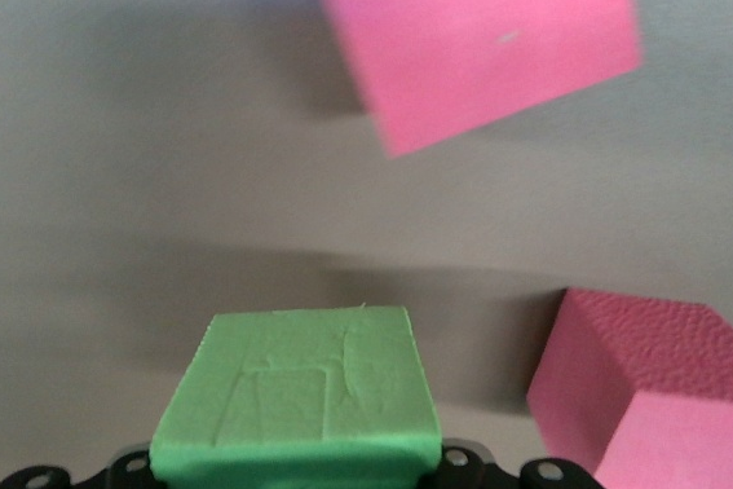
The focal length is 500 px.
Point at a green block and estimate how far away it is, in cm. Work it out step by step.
Location: (300, 426)
Endpoints: (162, 419), (437, 419)
Size in the image = 437 - 162 = 275 px
True size ≈ 5.9 cm
Distance from the camera = focal length · true size / size in the image = 500 · 5.9 / 275 = 10.7 cm
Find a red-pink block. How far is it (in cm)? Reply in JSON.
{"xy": [641, 390], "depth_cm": 14.8}
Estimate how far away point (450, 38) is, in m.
0.110
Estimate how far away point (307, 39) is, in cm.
16.8
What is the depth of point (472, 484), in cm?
10.3
